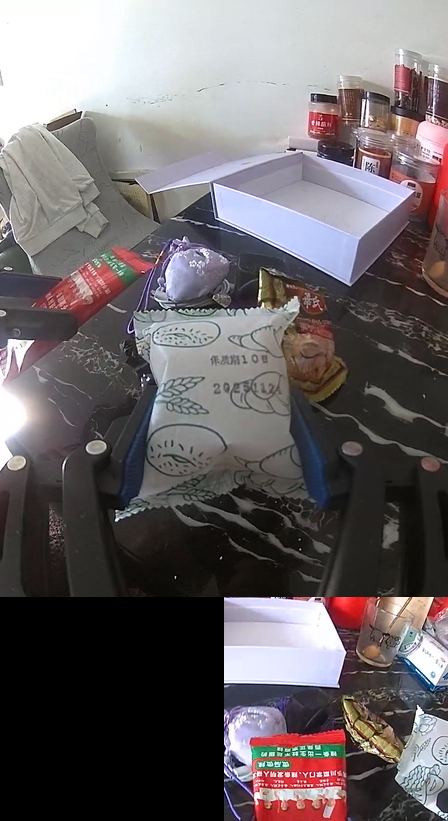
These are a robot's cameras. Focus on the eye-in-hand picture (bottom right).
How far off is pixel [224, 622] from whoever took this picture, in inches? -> 18.4 inches
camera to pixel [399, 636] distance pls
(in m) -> 0.409 meters
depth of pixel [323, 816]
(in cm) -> 11.4 centimeters
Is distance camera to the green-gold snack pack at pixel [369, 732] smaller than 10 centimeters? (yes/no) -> No
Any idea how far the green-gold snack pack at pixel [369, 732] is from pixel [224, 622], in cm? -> 40.8 centimeters
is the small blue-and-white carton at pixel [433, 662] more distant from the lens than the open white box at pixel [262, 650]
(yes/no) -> Yes
